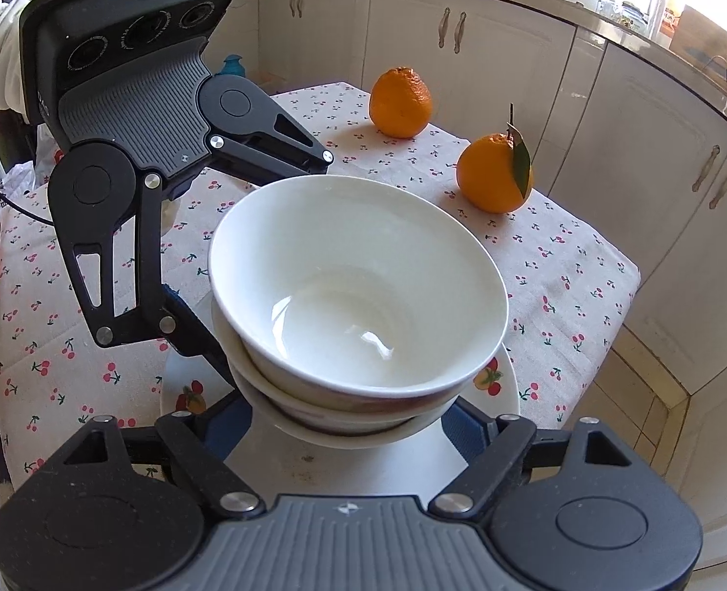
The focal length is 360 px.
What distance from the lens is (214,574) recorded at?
35 mm

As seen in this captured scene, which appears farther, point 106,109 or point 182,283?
point 182,283

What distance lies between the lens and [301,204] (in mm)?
141

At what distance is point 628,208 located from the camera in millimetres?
751

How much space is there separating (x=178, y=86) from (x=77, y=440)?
0.527 feet

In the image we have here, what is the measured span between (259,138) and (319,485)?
0.180 metres

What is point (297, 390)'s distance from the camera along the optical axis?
91 mm

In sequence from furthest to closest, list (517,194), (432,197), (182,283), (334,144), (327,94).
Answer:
1. (327,94)
2. (334,144)
3. (432,197)
4. (517,194)
5. (182,283)

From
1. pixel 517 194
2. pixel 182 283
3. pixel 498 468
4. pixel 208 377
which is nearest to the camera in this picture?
pixel 498 468

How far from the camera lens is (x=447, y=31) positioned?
0.883 metres

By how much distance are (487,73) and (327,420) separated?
43.70 inches

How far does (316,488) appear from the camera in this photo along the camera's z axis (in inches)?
6.24

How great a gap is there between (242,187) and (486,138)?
0.245 m

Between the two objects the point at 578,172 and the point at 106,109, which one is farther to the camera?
the point at 578,172

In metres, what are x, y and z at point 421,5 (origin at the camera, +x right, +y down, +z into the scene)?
(0.198, -0.932, 0.882)

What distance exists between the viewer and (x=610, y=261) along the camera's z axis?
0.340 meters

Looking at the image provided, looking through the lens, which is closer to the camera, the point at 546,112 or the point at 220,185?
the point at 220,185

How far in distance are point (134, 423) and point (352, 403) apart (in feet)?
0.560

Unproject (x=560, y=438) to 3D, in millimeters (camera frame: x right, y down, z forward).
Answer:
(53, 37, 81)

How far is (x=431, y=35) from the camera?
93.5 cm

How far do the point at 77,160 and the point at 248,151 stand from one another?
0.085 meters

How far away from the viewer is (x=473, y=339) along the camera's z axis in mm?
118

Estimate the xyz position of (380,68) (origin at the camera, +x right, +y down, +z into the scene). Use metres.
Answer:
(0.070, -0.845, 1.162)
